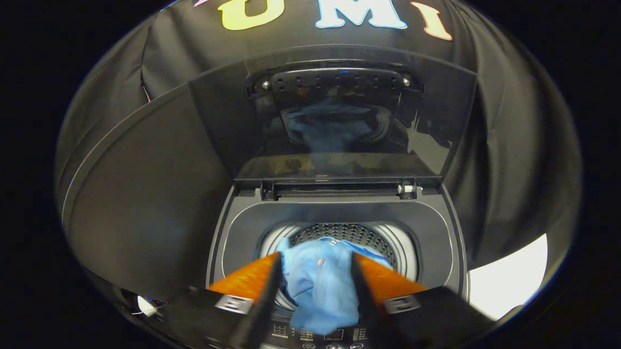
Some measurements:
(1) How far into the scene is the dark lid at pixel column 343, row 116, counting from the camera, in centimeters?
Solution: 20.8 cm
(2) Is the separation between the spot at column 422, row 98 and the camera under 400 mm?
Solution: Yes
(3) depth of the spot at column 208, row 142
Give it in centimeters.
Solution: 27.0 cm
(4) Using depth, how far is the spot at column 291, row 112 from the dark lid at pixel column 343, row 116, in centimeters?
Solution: 6.3 cm
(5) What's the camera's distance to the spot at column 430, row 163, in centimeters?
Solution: 23.7 cm
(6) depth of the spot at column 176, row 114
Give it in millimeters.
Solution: 198 mm
